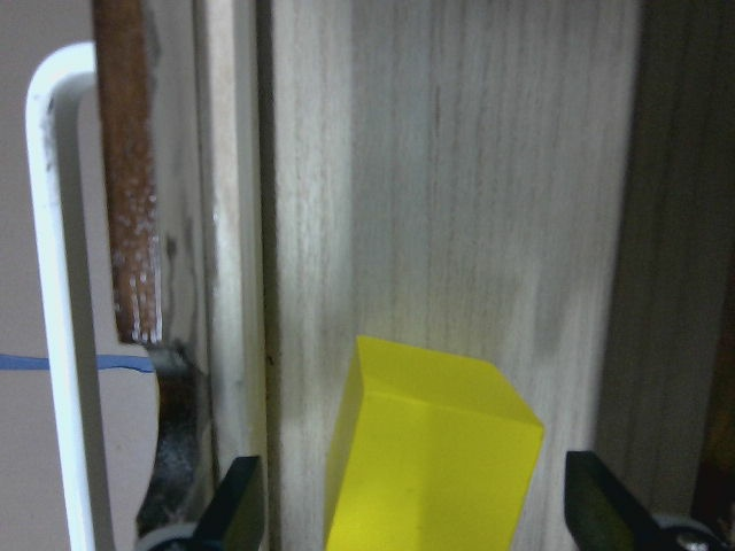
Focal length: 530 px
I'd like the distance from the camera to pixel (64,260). Depth: 14.0 centimetres.
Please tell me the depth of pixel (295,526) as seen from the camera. Estimated at 19.2 centimetres.
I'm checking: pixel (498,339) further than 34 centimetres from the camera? No
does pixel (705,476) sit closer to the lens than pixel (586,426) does Yes
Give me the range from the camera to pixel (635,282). 18.4 centimetres from the camera.
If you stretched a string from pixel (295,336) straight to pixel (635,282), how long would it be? Around 11.8 centimetres, point to point.
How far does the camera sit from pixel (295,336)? Looks like 17.8 centimetres.
